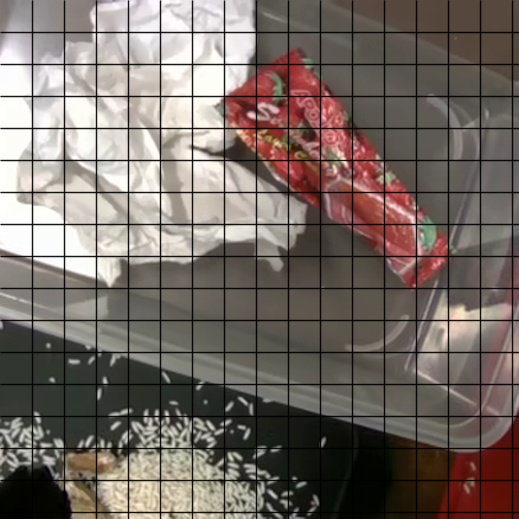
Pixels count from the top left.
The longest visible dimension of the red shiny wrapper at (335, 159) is 0.135m.
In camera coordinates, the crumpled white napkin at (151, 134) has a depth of 0.241m.
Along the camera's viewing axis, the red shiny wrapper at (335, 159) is 0.276m out.
